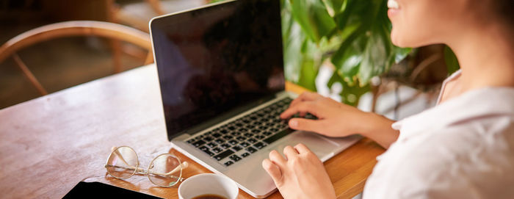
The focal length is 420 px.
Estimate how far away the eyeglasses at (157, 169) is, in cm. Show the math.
Endpoints: (104, 165), (183, 179)
True size ~ 15.9 cm
Size in the image = sqrt((183 - 104)**2 + (179 - 165)**2) = 80 px
Depth = focal length * true size / size in the image = 420 * 15.9 / 80 = 83.5 cm
